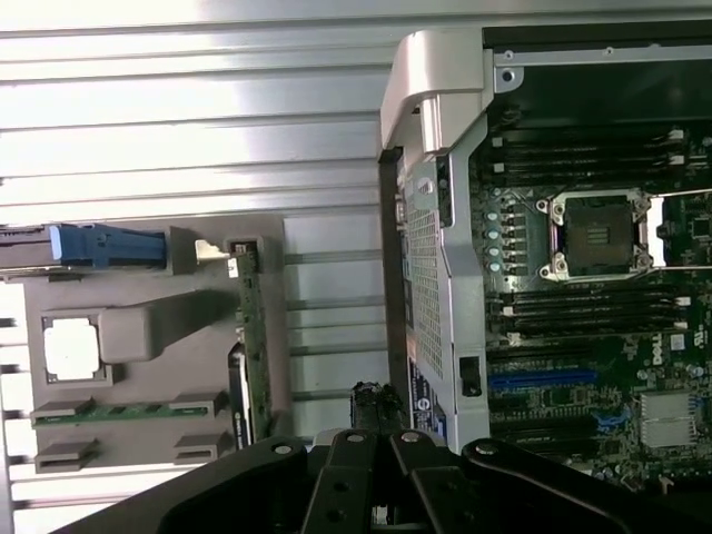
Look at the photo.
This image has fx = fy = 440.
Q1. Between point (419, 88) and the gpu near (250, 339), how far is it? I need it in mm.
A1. About 194 mm

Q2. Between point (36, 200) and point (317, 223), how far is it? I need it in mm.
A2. About 241 mm

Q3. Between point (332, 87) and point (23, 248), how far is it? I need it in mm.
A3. About 256 mm

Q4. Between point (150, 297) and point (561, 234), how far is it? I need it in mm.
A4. About 347 mm

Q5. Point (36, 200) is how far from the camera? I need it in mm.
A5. About 370 mm

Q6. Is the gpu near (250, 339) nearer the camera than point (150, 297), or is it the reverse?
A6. The gpu near (250, 339)

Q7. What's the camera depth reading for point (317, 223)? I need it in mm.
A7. About 374 mm

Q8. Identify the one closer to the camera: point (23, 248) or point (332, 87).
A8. Point (23, 248)

